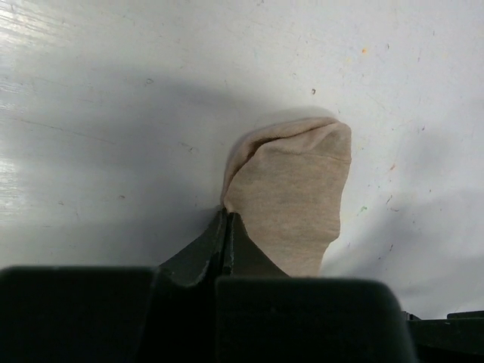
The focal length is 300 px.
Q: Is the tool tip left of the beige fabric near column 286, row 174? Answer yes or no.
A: yes
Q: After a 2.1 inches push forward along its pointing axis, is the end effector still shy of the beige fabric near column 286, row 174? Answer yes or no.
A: no
